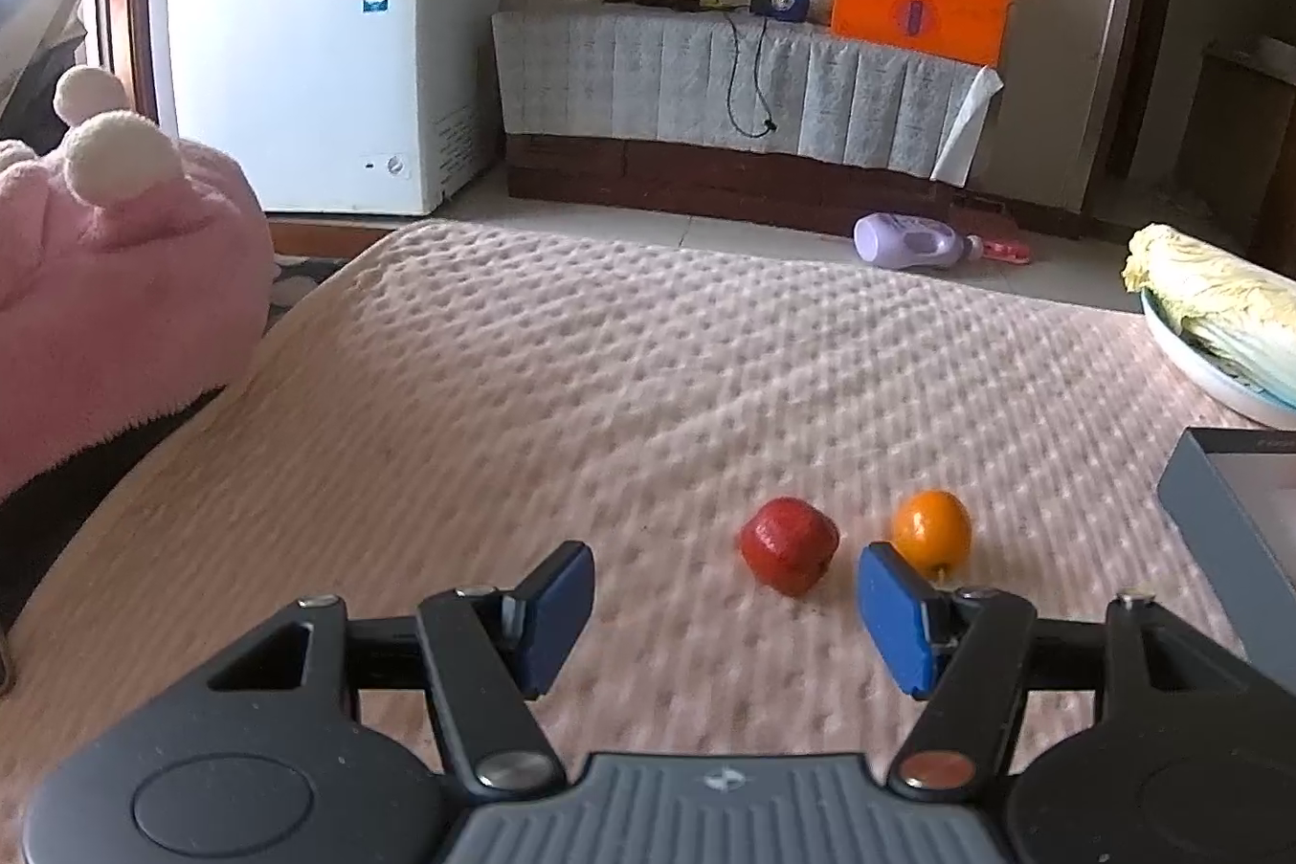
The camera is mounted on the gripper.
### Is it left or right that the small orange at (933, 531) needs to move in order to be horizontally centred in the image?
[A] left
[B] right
A

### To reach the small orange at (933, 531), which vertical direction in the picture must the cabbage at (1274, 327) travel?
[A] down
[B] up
A

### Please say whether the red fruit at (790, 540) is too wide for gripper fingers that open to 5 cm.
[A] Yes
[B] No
B

